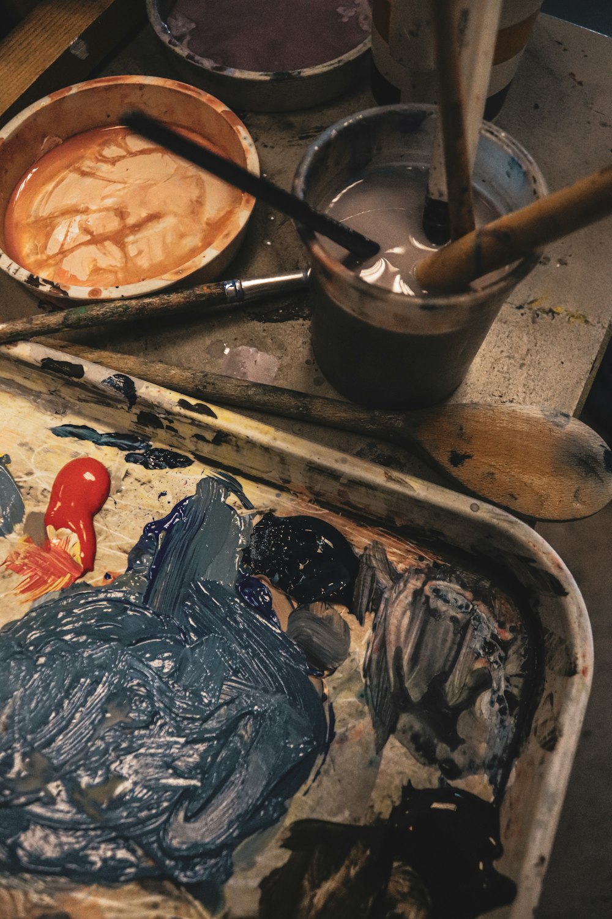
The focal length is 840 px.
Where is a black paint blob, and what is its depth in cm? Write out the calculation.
Pixel: (303, 558)
Opposite edges: (251, 537), (354, 579)
Span in pixels = sqrt((354 - 251)^2 + (579 - 537)^2) = 111 px
Physical span: about 3.8 cm
Distance from the camera = focal length * physical span / span in pixels = 840 * 3.8 / 111 = 28.8 cm
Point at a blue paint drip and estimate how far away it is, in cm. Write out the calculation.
Pixel: (126, 445)
Opposite edges: (51, 428), (189, 465)
Span in pixels = sqrt((189 - 51)^2 + (465 - 428)^2) = 143 px
Physical span: about 5.1 cm
Distance from the camera = focal length * physical span / span in pixels = 840 * 5.1 / 143 = 30.0 cm
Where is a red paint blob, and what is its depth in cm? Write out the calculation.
Pixel: (79, 503)
Opposite edges: (81, 457), (82, 571)
Span in pixels = sqrt((82 - 81)^2 + (571 - 457)^2) = 114 px
Physical span: about 4.0 cm
Distance from the camera = focal length * physical span / span in pixels = 840 * 4.0 / 114 = 29.5 cm
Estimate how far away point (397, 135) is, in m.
0.263
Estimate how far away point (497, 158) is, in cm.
25.2
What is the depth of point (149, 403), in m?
0.283
